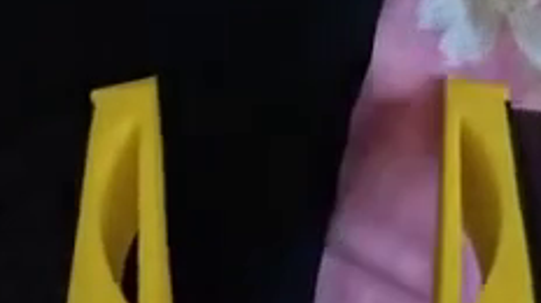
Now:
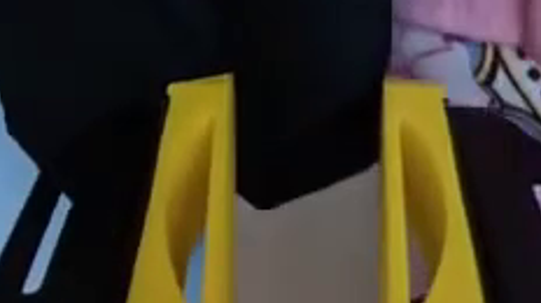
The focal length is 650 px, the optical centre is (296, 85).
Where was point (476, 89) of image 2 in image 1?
out of view
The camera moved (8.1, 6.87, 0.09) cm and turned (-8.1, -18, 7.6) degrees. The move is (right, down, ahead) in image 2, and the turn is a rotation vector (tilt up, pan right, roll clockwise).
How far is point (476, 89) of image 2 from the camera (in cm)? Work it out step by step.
In image 1: out of view, so can't triangulate
Depth by eye ≈ 17.9 cm
